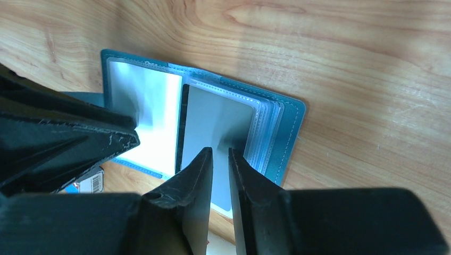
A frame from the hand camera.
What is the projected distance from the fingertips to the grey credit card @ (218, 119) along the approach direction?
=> 0.019 m
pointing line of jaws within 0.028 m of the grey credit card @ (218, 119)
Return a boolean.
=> True
